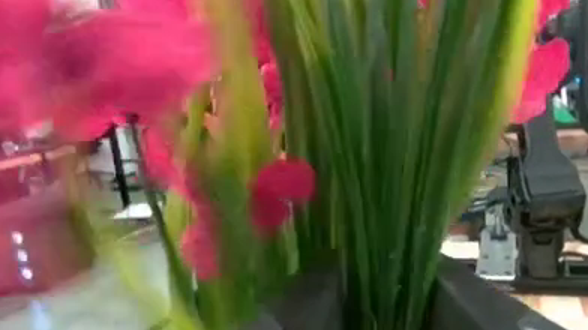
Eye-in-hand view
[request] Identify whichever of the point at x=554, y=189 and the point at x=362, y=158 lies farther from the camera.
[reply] point at x=554, y=189
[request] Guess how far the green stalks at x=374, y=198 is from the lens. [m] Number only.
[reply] 0.093
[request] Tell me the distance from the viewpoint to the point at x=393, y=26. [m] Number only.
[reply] 0.090
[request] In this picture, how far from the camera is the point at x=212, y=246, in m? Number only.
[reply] 0.108
